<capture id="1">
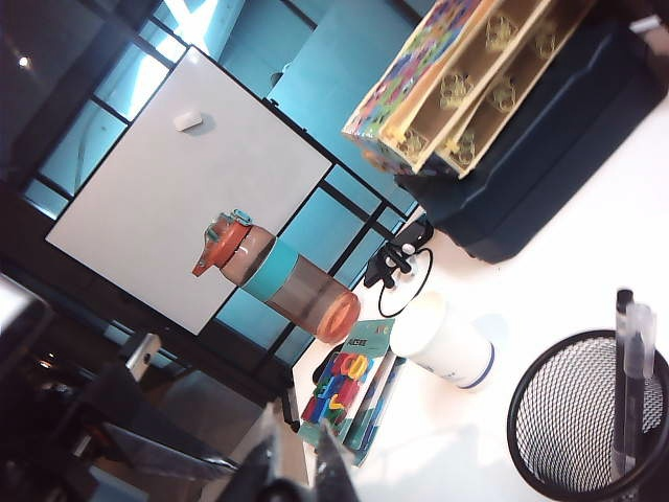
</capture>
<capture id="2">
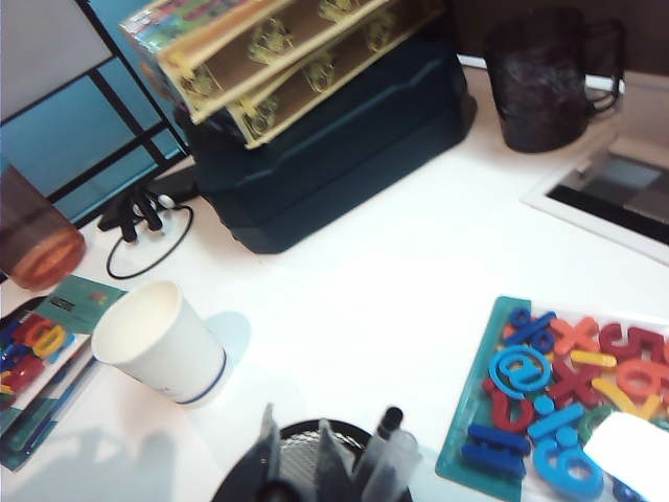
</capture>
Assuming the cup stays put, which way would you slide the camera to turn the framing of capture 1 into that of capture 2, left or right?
Right

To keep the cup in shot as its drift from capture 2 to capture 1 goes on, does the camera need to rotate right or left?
Right

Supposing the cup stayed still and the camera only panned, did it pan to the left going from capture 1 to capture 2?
No

